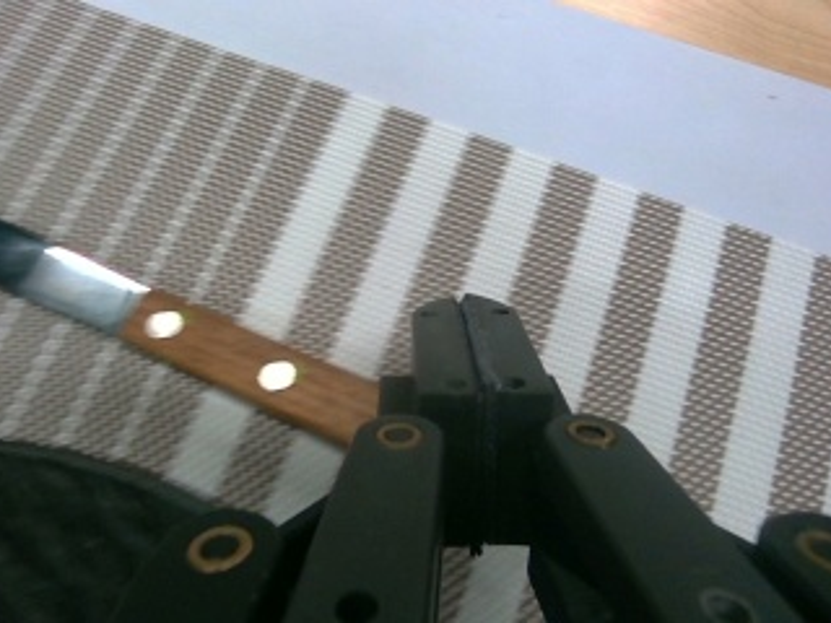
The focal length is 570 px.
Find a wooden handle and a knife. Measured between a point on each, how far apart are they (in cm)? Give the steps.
Wooden handle: at (222, 354), depth ≈ 11.6 cm
Knife: at (318, 395), depth ≈ 11.4 cm
Offset across the image ≈ 2.2 cm
Depth offset = 11.6 − 11.4 = 0.2 cm
Distance = √(offset across the image² + depth offset²) = √(2.2² + 0.2²) = 2.2 cm
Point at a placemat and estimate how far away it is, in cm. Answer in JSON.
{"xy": [268, 193], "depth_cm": 13.8}
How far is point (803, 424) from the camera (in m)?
0.125
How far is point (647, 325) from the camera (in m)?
0.131
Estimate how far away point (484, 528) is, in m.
0.080
